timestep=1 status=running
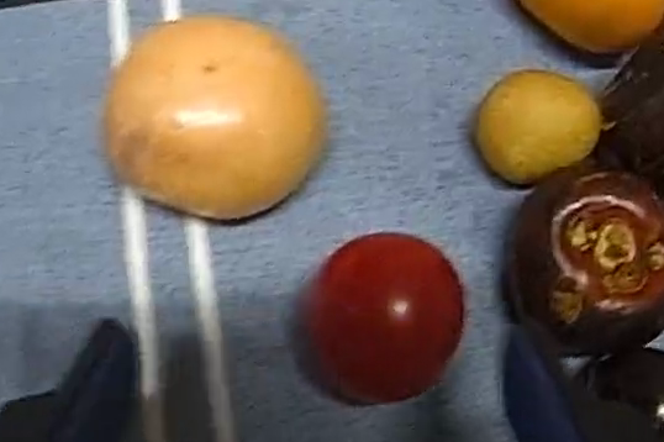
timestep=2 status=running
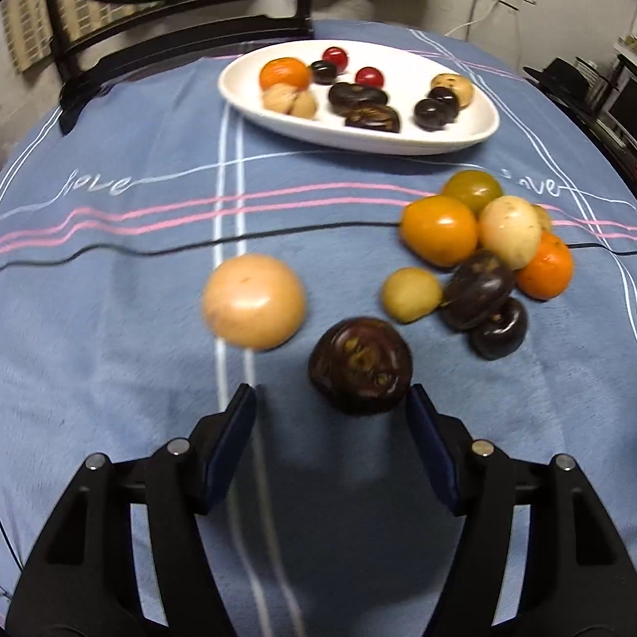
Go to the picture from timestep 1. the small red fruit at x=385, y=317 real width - 1.2 in
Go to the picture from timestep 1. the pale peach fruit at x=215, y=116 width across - 1.8 in
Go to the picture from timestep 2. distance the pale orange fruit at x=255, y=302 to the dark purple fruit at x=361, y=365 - 1.9 in
